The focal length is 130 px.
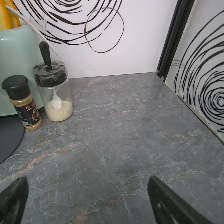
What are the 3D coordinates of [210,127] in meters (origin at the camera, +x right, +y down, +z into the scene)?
(0.234, 0.036, 0.362)

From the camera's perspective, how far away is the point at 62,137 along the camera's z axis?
0.789 feet

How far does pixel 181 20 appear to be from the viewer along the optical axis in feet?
1.330

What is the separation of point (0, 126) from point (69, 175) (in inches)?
7.80

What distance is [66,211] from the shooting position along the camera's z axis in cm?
15.9

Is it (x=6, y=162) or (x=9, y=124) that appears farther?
(x=9, y=124)

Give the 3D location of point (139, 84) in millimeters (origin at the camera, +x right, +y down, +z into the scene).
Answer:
(78, -79, 409)

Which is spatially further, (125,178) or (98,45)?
(98,45)

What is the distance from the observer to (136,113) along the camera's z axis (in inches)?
12.26

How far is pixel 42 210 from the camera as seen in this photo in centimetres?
15.4

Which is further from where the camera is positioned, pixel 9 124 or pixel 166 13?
pixel 166 13

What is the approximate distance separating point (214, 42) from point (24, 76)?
419 millimetres

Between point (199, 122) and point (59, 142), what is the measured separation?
29.2 cm

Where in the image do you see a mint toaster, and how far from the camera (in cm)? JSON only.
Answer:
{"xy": [13, 54], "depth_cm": 19.2}

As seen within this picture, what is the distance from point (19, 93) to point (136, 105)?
262mm

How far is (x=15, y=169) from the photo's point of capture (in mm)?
184

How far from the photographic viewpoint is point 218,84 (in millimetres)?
336

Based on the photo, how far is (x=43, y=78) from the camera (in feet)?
0.664
